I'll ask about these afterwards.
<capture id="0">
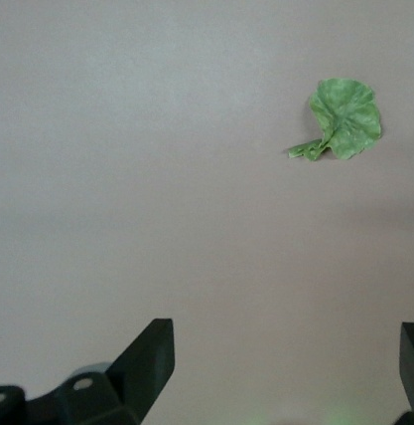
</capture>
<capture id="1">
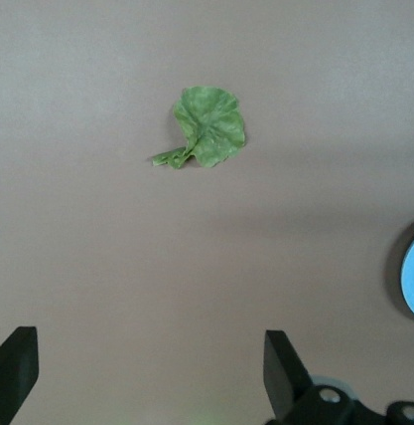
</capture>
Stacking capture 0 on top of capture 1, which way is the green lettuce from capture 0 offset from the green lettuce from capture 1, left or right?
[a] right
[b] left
a
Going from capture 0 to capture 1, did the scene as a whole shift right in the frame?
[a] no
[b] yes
a
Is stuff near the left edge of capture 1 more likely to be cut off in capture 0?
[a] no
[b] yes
a
